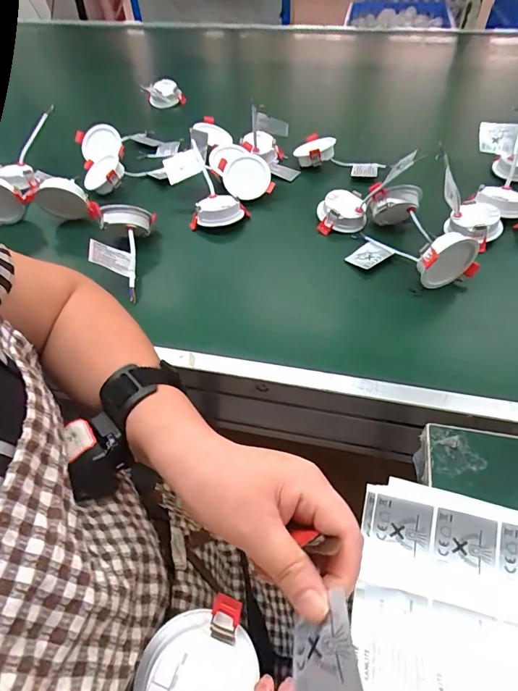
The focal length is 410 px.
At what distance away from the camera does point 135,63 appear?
76.65 inches

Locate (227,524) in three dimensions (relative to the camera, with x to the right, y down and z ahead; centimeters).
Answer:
(-1.7, 9.5, 21.8)

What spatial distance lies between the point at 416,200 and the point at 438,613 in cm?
47.6

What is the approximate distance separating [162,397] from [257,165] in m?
0.50

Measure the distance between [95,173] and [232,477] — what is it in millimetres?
613

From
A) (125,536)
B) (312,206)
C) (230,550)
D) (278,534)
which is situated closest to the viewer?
(278,534)

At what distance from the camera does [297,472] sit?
234mm

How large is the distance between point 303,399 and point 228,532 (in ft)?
0.73

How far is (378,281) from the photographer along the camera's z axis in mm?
523

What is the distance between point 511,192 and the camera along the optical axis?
1.931 ft

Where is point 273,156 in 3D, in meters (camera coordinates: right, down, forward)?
(0.025, -0.337, 0.724)

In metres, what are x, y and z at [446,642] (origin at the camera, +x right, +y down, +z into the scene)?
(0.117, 0.185, 0.254)

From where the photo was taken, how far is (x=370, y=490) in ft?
1.01

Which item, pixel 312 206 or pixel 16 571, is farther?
pixel 312 206

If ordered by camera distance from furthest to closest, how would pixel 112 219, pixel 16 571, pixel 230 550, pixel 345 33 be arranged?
1. pixel 345 33
2. pixel 112 219
3. pixel 230 550
4. pixel 16 571

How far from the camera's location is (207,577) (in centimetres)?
34.6

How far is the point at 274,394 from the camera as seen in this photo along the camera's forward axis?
0.43m

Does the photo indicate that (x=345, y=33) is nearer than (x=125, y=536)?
No

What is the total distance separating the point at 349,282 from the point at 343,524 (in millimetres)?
370

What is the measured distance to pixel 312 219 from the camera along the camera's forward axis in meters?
0.60

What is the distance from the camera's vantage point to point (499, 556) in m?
0.28

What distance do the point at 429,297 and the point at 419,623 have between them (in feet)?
1.18

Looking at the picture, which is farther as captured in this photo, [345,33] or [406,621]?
[345,33]
